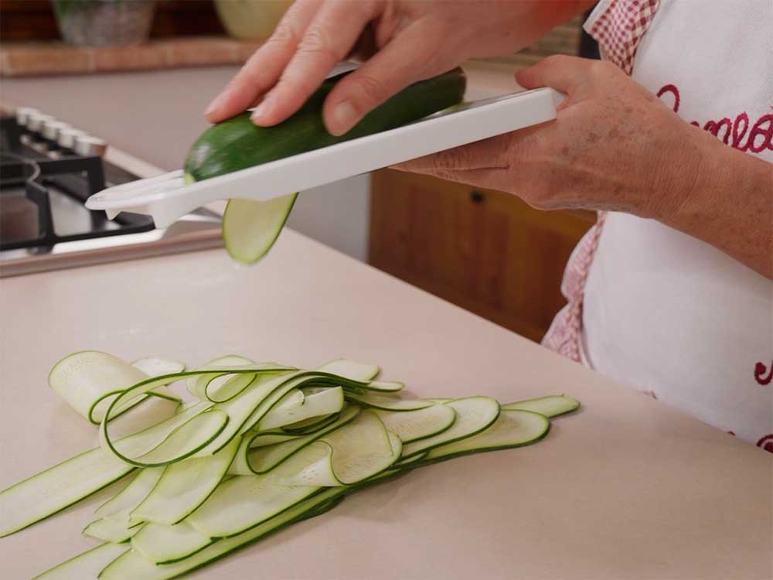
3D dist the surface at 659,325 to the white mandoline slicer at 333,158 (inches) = 17
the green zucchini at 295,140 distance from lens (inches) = 34
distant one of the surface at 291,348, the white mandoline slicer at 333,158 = surface at 291,348
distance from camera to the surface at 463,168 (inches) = 36
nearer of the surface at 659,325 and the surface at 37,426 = surface at 37,426
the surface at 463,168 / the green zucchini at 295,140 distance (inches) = 5
